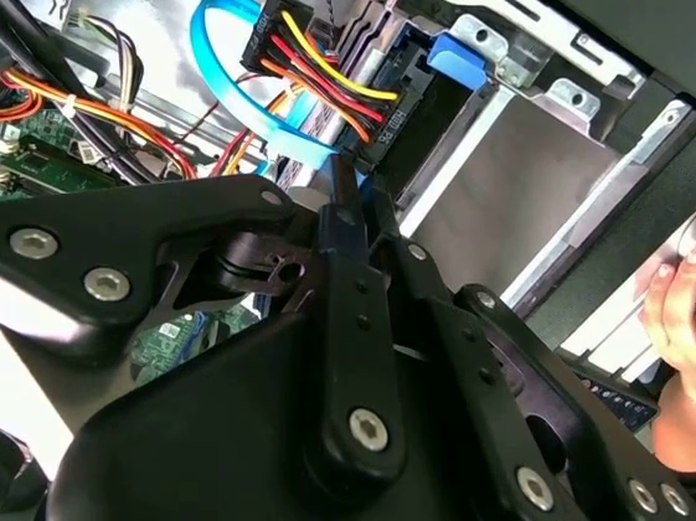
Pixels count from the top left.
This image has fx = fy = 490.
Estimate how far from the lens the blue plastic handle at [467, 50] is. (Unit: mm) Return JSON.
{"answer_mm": 139}
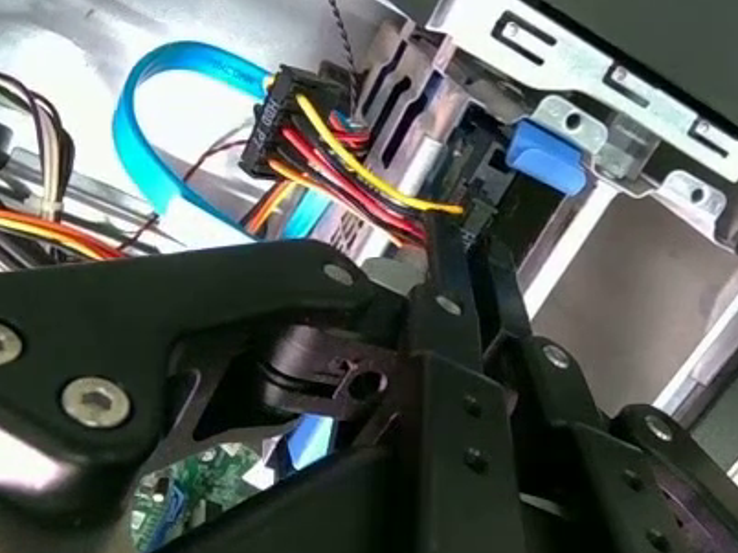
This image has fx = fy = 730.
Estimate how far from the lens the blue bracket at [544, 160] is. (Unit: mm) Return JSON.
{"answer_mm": 148}
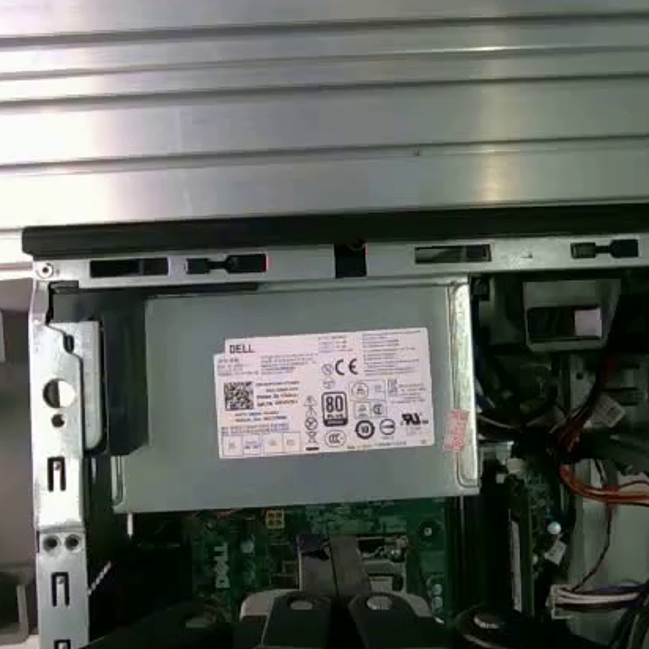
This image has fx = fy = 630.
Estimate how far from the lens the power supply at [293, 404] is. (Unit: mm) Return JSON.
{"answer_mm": 222}
